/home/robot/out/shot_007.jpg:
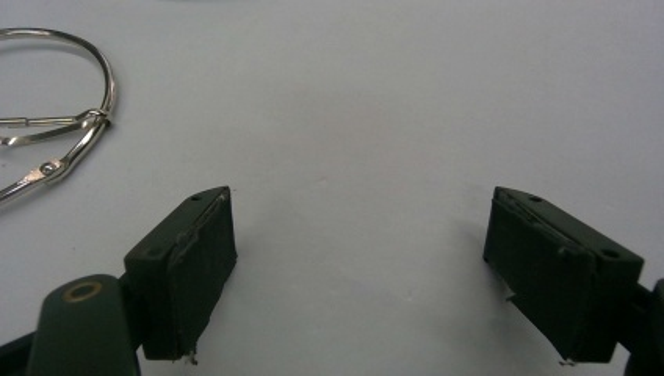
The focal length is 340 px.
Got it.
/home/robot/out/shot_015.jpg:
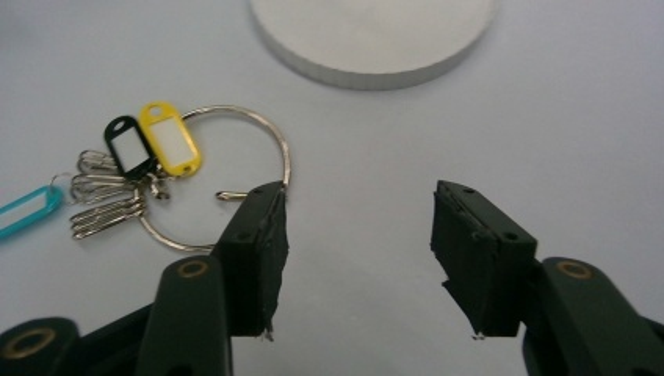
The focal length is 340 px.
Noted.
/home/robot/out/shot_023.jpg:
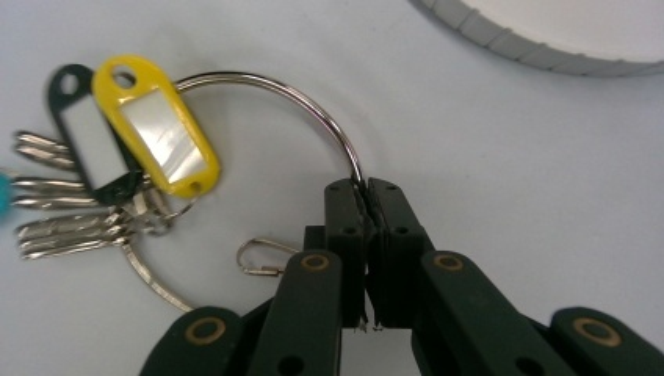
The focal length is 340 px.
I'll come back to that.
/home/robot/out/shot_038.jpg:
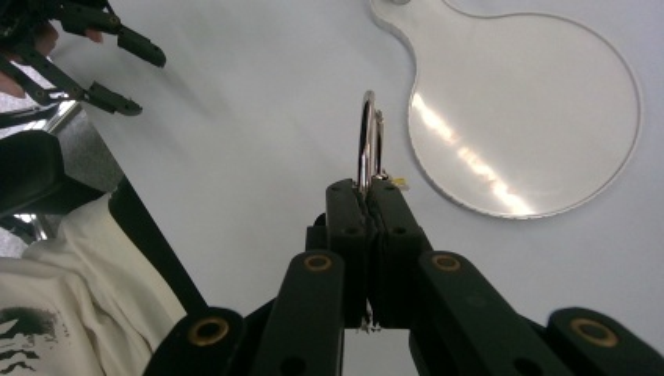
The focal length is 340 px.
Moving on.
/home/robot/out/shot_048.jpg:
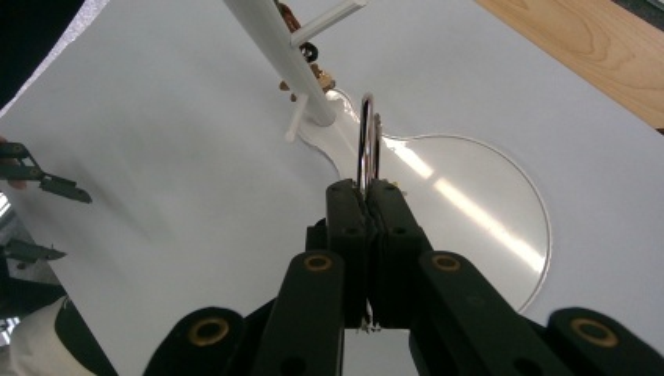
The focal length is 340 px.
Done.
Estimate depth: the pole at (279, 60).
203 millimeters

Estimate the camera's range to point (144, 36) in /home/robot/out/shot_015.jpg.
235 millimeters

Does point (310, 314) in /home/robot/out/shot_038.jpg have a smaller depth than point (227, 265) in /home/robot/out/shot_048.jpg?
Yes

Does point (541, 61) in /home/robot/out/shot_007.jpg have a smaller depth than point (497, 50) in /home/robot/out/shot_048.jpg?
Yes

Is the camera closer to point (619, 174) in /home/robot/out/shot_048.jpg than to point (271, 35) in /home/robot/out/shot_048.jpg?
No

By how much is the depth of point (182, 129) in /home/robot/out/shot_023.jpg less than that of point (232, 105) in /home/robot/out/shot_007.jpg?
24 millimeters

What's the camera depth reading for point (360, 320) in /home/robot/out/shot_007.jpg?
96 millimeters

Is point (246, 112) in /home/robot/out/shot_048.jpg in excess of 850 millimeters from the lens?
No

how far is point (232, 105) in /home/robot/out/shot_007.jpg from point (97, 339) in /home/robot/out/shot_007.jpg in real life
101 millimeters

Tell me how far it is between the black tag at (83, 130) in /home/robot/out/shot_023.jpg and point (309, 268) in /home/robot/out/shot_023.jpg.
92 millimeters

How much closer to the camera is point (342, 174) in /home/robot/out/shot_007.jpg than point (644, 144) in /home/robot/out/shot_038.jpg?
139 millimeters

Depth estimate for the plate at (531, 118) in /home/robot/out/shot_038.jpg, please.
269 millimeters

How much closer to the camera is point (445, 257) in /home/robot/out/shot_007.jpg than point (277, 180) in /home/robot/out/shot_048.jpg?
226 millimeters

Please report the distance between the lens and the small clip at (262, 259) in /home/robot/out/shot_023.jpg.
122 millimeters

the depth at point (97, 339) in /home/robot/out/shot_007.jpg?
46 millimeters

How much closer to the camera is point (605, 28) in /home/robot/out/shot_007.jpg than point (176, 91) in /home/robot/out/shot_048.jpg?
213 millimeters

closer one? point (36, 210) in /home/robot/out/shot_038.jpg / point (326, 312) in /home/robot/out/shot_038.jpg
Point (326, 312) in /home/robot/out/shot_038.jpg

